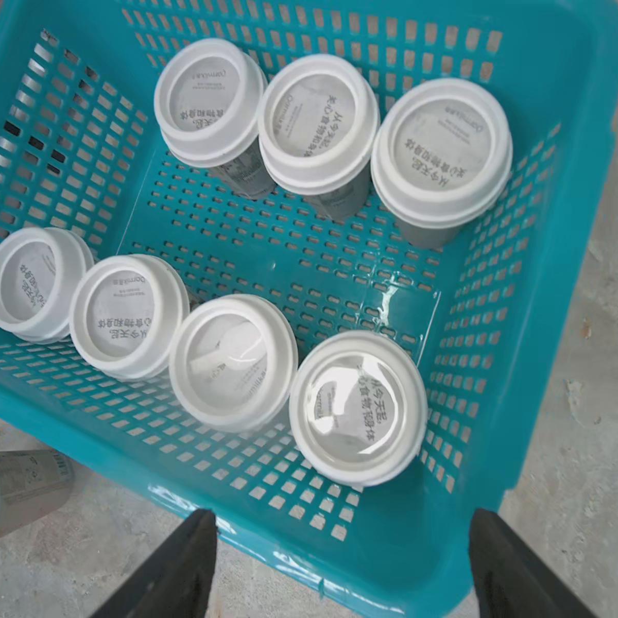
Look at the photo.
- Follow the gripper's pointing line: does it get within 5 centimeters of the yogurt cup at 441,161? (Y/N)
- N.
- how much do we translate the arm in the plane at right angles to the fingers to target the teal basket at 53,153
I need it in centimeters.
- 22.1 centimeters left, 7.9 centimeters up.
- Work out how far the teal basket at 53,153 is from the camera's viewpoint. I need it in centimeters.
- 26.1 centimeters.
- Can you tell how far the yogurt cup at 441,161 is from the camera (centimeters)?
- 19.2 centimeters.
